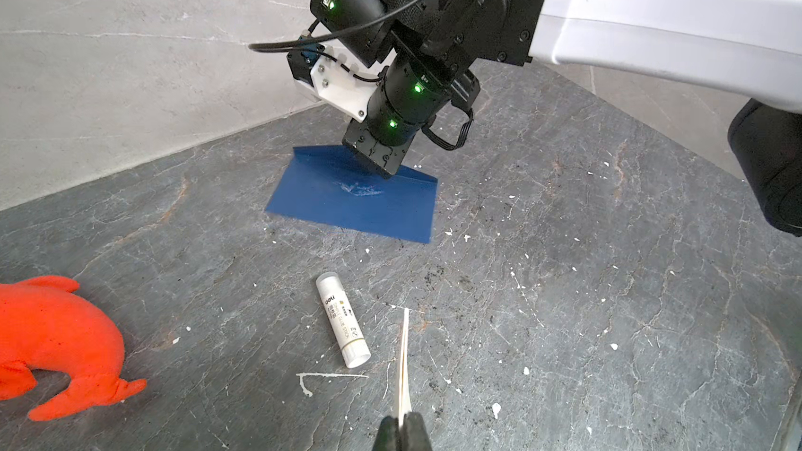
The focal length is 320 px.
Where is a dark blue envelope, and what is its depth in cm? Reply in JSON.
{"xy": [351, 203], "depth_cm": 43.8}
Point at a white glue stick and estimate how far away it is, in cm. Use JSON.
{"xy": [342, 327], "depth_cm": 31.4}
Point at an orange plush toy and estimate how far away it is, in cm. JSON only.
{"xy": [31, 340], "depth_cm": 25.4}
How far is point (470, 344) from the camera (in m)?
0.340
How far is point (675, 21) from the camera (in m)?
0.182
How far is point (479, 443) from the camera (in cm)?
28.9
